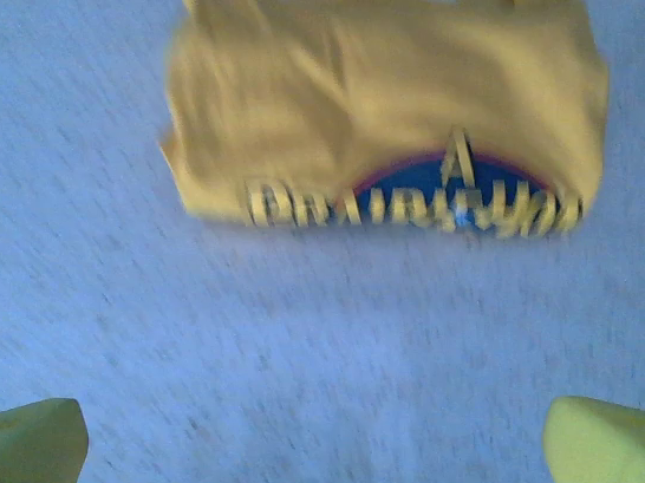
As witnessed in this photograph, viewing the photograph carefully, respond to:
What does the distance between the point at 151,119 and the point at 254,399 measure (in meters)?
0.17

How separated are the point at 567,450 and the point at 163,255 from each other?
8.06 inches

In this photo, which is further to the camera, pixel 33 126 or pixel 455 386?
pixel 33 126

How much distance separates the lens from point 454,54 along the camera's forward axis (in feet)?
0.75

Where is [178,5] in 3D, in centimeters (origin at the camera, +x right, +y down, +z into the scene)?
(-9.5, -15.6, 30.3)

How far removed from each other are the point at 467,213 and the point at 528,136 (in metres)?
0.05

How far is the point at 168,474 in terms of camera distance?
205 millimetres

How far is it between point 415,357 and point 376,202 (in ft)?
0.27

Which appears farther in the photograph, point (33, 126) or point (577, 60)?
point (33, 126)

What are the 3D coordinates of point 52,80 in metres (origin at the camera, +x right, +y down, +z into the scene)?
(-0.163, -0.097, 0.273)

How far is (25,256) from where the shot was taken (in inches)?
9.18

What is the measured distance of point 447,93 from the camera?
0.23 metres

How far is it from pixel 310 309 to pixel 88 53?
0.21 metres

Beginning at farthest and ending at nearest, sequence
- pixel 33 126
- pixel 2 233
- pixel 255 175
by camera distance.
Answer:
pixel 33 126, pixel 2 233, pixel 255 175

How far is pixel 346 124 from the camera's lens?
0.22 m

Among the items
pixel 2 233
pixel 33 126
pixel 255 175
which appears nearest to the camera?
pixel 255 175

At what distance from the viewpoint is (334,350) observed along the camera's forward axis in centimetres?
23.4

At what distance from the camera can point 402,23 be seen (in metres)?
0.23

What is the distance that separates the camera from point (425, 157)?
0.22 meters

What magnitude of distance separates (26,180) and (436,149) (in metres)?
0.22

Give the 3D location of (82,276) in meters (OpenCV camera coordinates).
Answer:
(-0.124, 0.018, 0.233)

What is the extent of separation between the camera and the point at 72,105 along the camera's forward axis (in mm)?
268

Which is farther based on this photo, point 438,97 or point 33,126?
point 33,126
